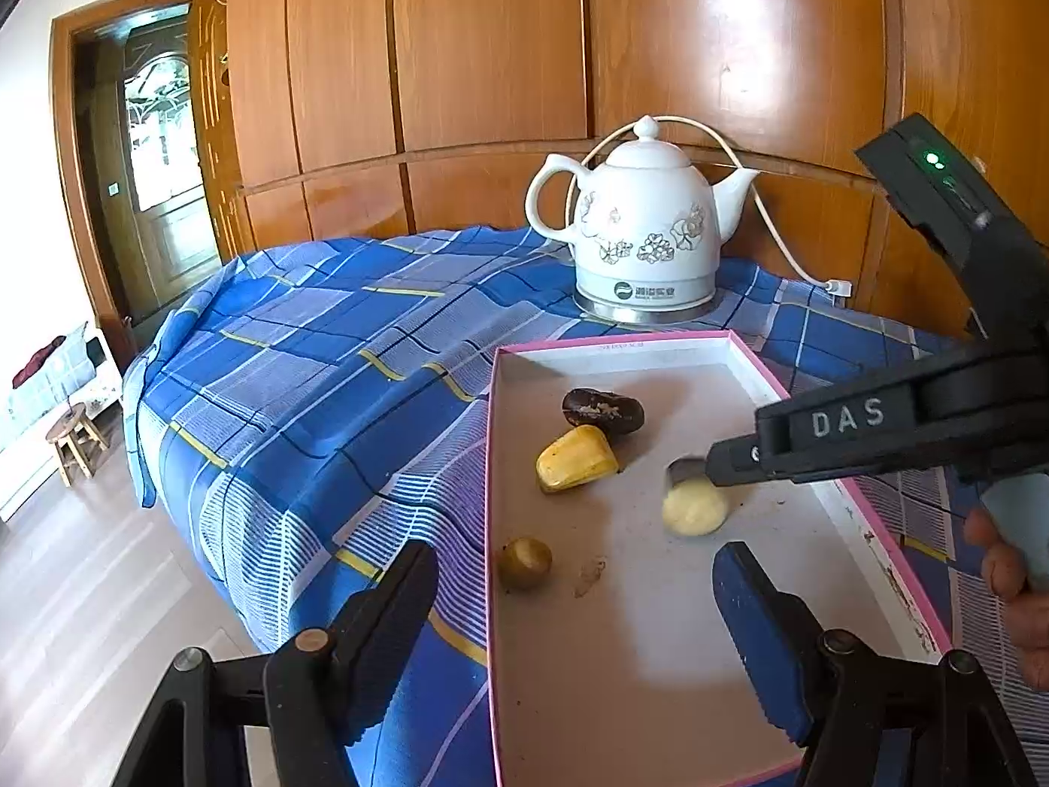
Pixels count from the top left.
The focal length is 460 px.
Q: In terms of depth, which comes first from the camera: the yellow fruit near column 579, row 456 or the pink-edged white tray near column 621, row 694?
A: the pink-edged white tray
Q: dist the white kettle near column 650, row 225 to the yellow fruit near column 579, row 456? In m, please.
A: 0.245 m
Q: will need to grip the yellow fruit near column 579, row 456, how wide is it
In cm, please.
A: 2.8 cm
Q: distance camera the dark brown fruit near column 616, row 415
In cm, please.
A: 26.4 cm
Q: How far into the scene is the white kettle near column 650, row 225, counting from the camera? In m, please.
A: 0.380 m
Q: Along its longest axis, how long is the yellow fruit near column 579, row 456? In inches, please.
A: 1.6 in
